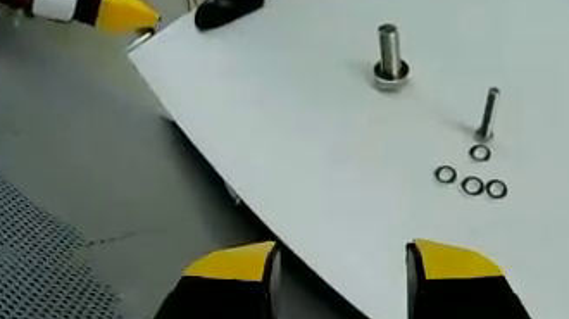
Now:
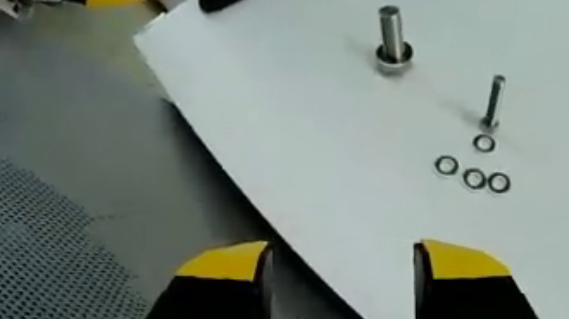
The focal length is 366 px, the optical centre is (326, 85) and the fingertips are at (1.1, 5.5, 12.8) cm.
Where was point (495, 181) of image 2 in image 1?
[493, 187]
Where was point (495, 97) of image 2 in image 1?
[490, 109]
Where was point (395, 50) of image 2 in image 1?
[392, 67]
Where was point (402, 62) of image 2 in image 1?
[399, 79]
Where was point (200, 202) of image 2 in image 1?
[201, 216]
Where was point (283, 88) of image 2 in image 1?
[282, 105]
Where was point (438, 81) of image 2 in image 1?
[434, 96]
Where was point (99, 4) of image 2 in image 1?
[108, 27]
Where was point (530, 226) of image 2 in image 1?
[525, 230]
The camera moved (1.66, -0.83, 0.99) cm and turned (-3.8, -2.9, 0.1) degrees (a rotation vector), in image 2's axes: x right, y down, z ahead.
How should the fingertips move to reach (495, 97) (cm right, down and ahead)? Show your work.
Same point in image 1: (490, 109)
Lens distortion: large, but it mostly cancels out here
Corrected for the turn = (490, 109) rotated by (3.8, 2.9, -0.1) degrees = (512, 85)
Shift in x = 512 - 495 = 17 px
Pixels from centre = 512 - 326 = 186 px
Depth = (focal length * move right - pixels from centre * move ahead) / shift = (366 * 1.66 - 186 * 0.99) / 17 = (607.56 - 184.14) / 17 = 423.42 / 17 = 24.9 cm
Right of the camera ~ 12.4 cm
Down from the camera ~ 0.8 cm
From the fingertips = (right, down, depth) - fingertips = (12.4, 0.8, 24.9) - (1.1, 5.5, 12.8) = (11.3, -4.7, 12.1) cm
If I closed now, would that point be between the fingertips? no
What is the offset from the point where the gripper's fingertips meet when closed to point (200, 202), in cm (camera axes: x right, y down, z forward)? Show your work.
Same point in image 1: (201, 216)
Lens distortion: large, but it mostly cancels out here
Corrected for the turn = (201, 216) rotated by (3.8, 2.9, -0.1) degrees = (224, 188)
Shift in x = 224 - 200 = 24 px
Pixels from centre = 224 - 326 = -102 px
Depth = (focal length * move right - pixels from centre * move ahead) / shift = (366 * 1.66 - (-102) * 0.99) / 24 = (607.56 - (-100.98)) / 24 = 708.54 / 24 = 29.5 cm
Right of the camera ~ -11.0 cm
Down from the camera ~ 10.2 cm
From the fingertips = (right, down, depth) - fingertips = (-11.0, 10.2, 29.5) - (1.1, 5.5, 12.8) = (-12.1, 4.7, 16.7) cm
If I closed now, would that point be between the fingertips? no
